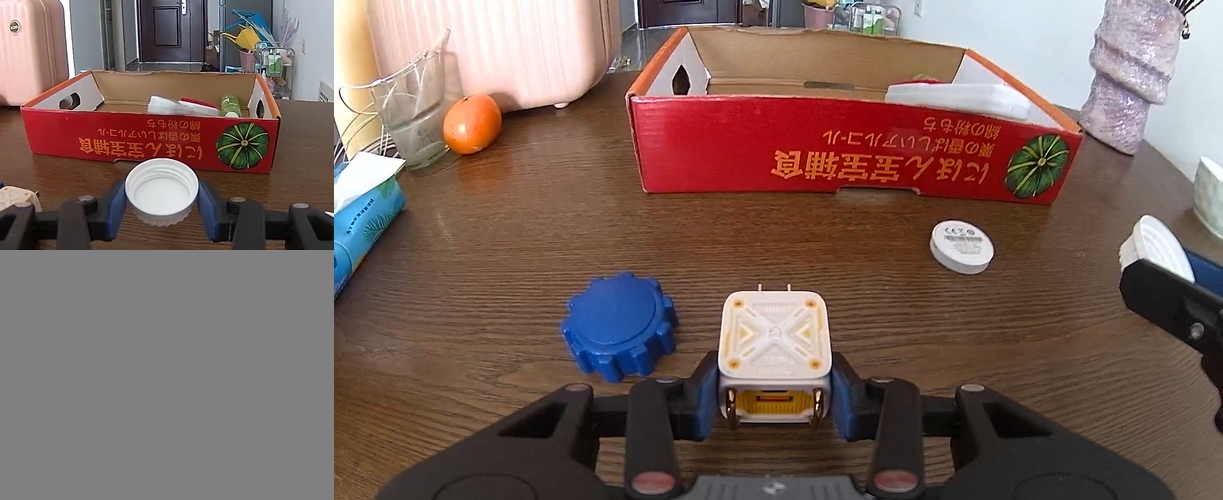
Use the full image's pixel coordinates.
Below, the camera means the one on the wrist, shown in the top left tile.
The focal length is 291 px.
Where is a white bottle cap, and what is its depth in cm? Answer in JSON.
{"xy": [161, 192], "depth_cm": 13.5}
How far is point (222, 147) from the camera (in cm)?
31.8
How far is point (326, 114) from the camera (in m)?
0.496
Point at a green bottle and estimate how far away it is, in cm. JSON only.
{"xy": [229, 104], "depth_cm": 46.3}
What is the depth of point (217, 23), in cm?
446.8
